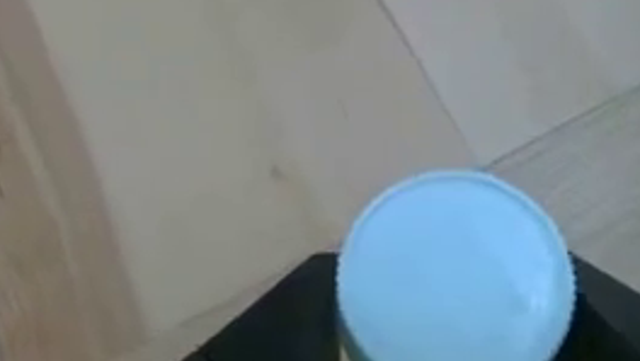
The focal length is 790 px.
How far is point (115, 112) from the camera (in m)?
0.221
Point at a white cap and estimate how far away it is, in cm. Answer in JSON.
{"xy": [456, 289], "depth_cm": 9.0}
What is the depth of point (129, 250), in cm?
20.6
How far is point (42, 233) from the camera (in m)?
0.209
